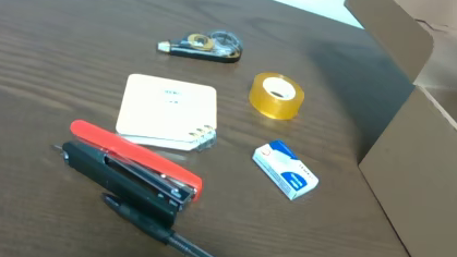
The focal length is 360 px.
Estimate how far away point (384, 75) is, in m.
0.51
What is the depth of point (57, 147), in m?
0.26
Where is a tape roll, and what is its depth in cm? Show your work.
Pixel: (277, 95)
Edges: (253, 85), (299, 108)
Span in the image = √((299 - 253)² + (108 - 85)²) = 51 px
Physical span ≈ 5.2 cm
Depth = focal length · physical span / span in the image = 360 · 5.2 / 51 = 36.7 cm
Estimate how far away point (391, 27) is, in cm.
30.4
